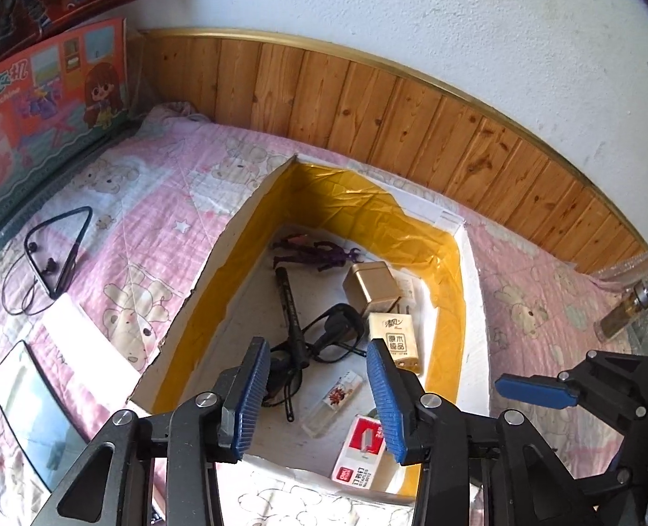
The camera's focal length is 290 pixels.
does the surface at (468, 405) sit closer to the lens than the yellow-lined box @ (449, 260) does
Yes.
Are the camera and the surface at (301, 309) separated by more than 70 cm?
No.
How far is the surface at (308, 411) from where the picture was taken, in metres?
~0.251 m.
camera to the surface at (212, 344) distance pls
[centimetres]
~25.8 cm.
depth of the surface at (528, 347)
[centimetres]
~36.8 cm.
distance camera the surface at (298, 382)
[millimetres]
~266 mm.
